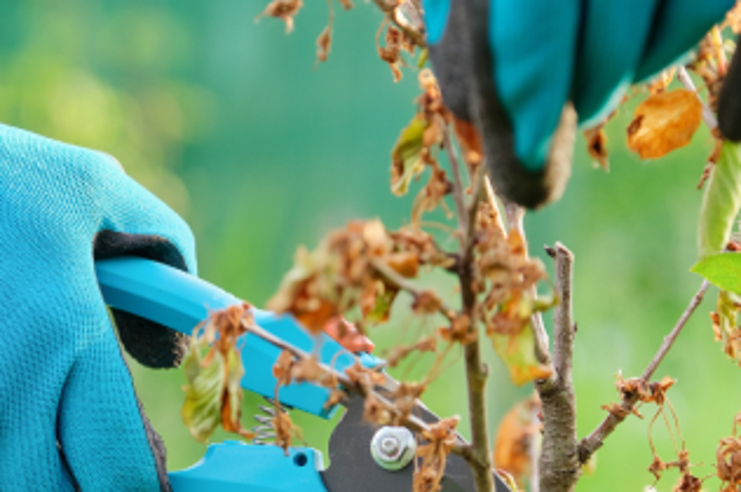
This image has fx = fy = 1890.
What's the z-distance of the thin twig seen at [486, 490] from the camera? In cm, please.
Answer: approximately 43.1 cm
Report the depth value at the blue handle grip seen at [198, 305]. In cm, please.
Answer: approximately 54.3 cm
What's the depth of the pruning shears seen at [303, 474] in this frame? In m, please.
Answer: approximately 0.526 m
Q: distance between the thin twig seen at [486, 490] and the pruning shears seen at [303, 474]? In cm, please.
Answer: approximately 10.7 cm
